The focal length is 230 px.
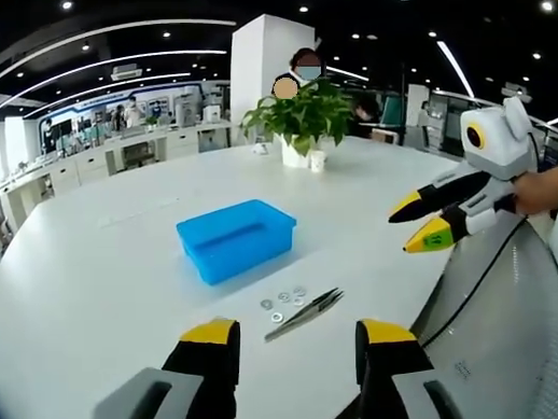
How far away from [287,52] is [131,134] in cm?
283.6

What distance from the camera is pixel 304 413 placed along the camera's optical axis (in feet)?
0.46

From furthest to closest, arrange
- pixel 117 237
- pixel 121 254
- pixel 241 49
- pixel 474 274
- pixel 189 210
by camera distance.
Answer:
pixel 241 49, pixel 189 210, pixel 117 237, pixel 121 254, pixel 474 274

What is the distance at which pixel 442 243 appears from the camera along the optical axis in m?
0.18

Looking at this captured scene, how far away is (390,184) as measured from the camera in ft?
2.32

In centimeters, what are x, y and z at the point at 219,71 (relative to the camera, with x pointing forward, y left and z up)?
(503.0, 161.4, 359.8)

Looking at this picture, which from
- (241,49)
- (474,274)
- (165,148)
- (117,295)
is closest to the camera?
(474,274)

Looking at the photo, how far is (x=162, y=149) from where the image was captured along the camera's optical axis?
9.133 feet

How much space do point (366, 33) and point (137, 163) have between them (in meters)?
4.60

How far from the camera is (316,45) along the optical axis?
3404 mm

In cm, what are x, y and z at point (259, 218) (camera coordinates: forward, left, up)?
(44.5, 3.9, -1.7)

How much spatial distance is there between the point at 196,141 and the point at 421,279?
309.0cm

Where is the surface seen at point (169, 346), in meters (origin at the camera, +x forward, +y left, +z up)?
(0.202, 0.128, -0.151)

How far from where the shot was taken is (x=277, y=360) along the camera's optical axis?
0.20 meters

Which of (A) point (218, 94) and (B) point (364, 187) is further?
(A) point (218, 94)

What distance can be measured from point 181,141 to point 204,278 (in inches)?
113.58

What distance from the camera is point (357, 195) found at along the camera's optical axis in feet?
1.99

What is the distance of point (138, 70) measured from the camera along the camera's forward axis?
410.3 centimetres

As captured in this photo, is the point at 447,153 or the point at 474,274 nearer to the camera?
the point at 474,274

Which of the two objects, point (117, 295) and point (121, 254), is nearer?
point (117, 295)

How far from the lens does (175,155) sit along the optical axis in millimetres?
2735

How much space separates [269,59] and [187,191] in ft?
10.27

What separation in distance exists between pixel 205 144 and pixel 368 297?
4013mm
